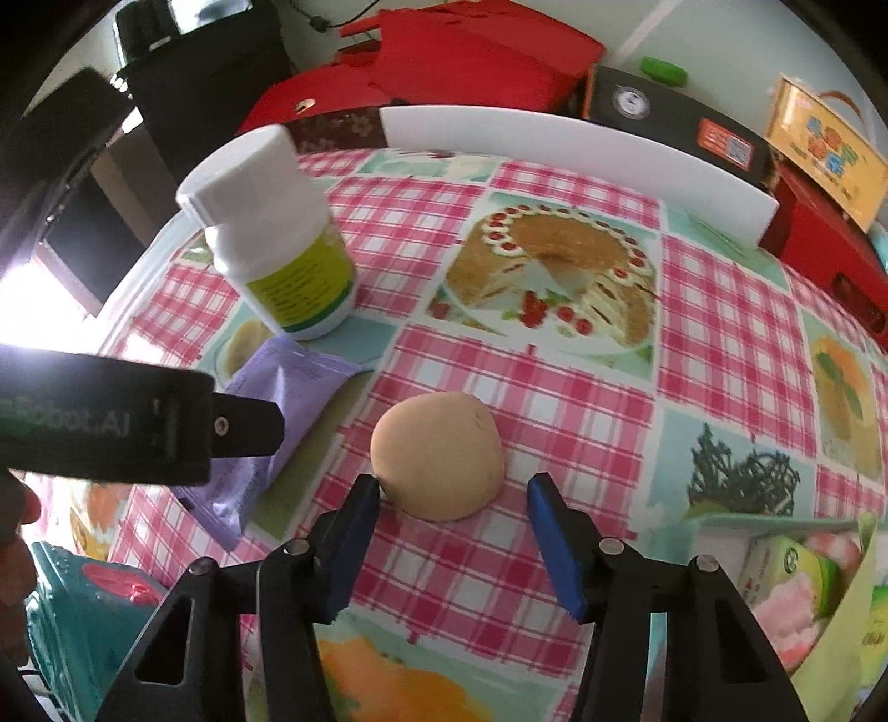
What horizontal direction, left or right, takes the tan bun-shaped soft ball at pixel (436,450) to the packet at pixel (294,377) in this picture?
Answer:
Left.
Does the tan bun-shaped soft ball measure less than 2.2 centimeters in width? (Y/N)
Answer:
N.
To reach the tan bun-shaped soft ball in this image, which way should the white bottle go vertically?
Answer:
Down.
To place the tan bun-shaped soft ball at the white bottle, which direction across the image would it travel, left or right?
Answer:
Left.
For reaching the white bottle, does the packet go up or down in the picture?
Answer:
Up.
